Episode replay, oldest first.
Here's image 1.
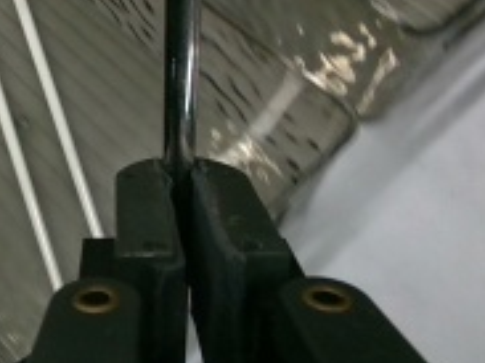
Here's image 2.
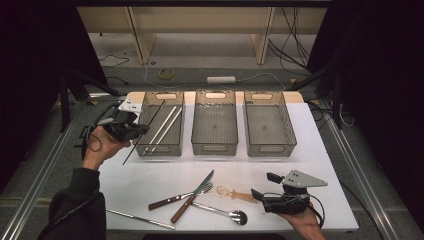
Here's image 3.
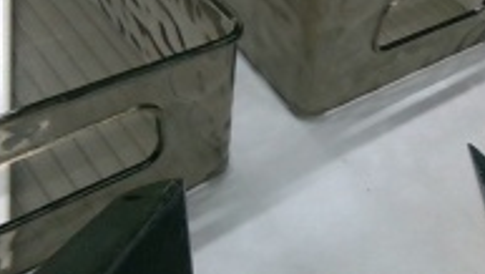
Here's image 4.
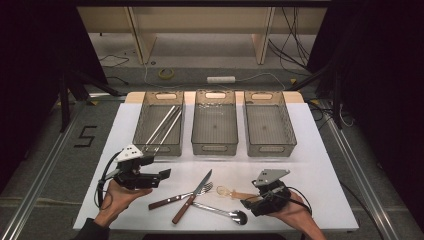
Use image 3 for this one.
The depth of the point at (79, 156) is 243 mm.
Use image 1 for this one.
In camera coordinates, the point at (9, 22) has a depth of 300 mm.
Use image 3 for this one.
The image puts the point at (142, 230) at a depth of 81 mm.
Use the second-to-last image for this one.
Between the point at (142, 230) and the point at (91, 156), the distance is 170 mm.
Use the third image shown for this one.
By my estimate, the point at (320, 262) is 215 mm from the camera.
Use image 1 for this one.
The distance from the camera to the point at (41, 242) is 257 mm.
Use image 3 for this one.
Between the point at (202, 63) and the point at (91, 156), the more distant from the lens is the point at (91, 156).
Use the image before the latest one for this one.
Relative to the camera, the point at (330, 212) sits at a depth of 231 mm.
